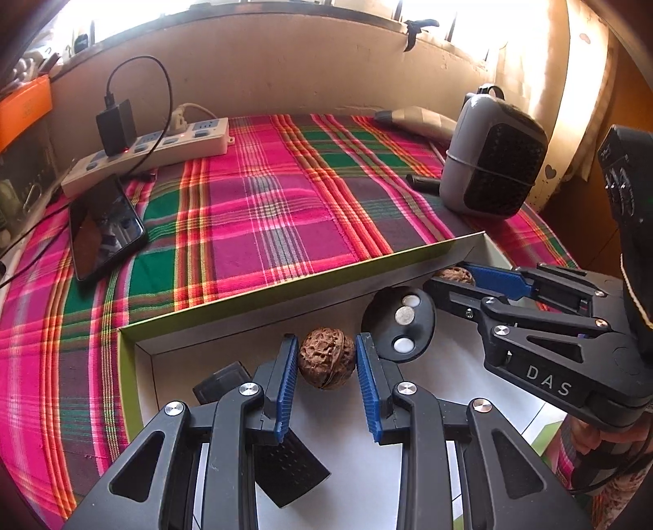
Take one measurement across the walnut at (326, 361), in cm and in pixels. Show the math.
Physical span ≈ 2.9 cm
Edge pixels: (326, 327), (326, 389)
Span in the image = 389 − 327 = 62 px
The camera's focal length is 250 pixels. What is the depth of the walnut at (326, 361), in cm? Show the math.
Distance = focal length × physical span ÷ span in the image = 250 × 2.9 ÷ 62 = 11.7 cm
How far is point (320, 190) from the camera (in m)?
0.227
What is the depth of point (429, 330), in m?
0.122
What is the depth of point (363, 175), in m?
0.255
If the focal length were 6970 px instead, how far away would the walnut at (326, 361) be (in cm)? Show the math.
Distance = focal length × physical span ÷ span in the image = 6970 × 2.9 ÷ 62 = 326.0 cm
